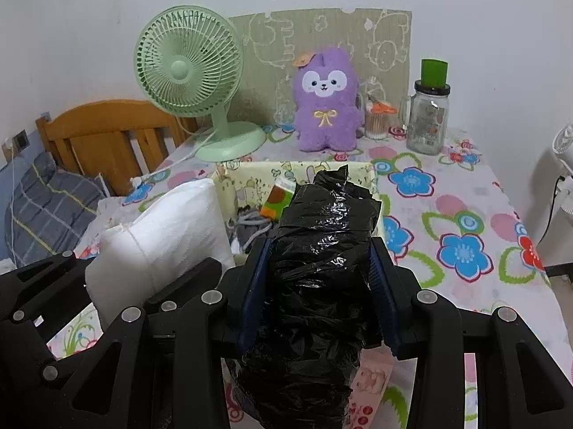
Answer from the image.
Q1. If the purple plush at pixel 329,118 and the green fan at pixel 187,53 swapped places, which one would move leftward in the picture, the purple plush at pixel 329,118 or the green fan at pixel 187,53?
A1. the purple plush

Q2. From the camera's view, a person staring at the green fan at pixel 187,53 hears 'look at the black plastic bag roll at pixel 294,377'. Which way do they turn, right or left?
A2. right

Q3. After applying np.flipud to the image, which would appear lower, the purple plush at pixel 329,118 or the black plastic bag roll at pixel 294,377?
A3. the purple plush

